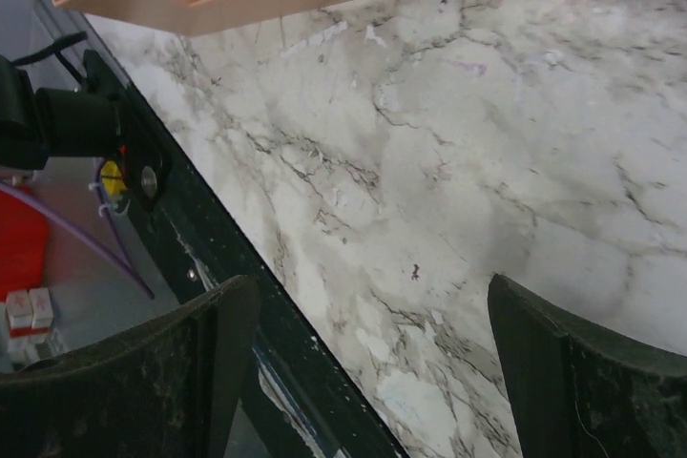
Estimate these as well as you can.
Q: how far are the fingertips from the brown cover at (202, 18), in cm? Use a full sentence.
Right now, the brown cover at (202, 18) is 23.1 cm from the gripper tips.
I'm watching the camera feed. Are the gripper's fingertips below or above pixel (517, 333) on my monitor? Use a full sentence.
The gripper's fingertips appear above pixel (517, 333) in the image.
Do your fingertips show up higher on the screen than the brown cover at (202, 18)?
No.
